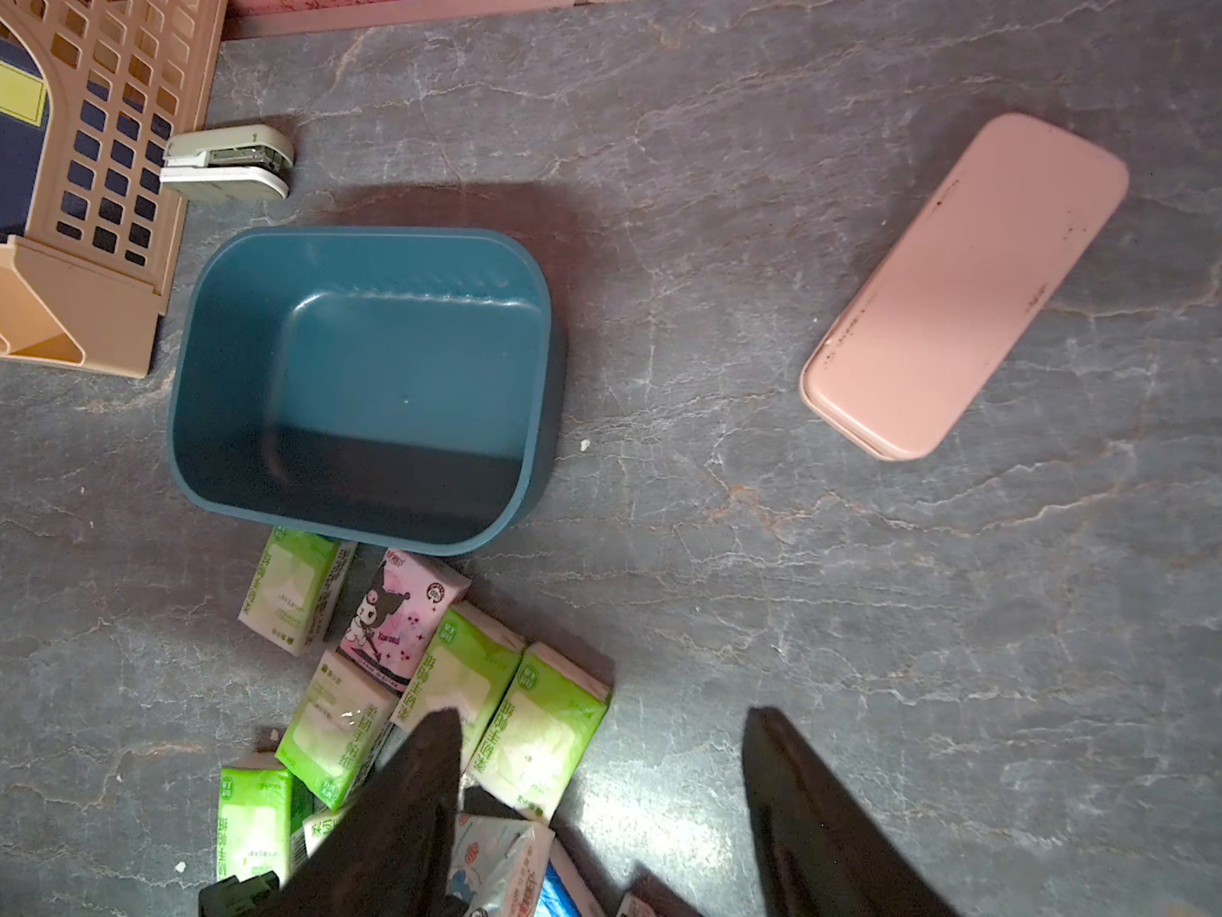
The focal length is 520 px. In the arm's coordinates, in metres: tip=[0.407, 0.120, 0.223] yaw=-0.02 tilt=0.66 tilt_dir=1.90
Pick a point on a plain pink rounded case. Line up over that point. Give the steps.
Plain pink rounded case: pixel (967, 285)
Spot straight below the gripper: (691, 602)
Gap right in the picture ≈ 0.138 m
Gap up in the picture ≈ 0.147 m
Picture right, in the arm's axes = (cos(yaw), sin(yaw)) = (cos(-0.02), sin(-0.02)) = (1.000, -0.020)
Picture up, in the arm's axes = (-sin(yaw), cos(yaw)) = (0.020, 1.000)
Move = gap right × picture right + gap up × picture up = 0.138 × (1.000, -0.020) + 0.147 × (0.020, 1.000) = (0.141, 0.144) m
New position = tip + move = (0.407, 0.120) + (0.141, 0.144) = (0.548, 0.264) m
Distance to move = √(0.141² + 0.144²) = 0.202 m
Lined up to begin with (within 0.02 m)? 0.202 ≥ 0.02, so no
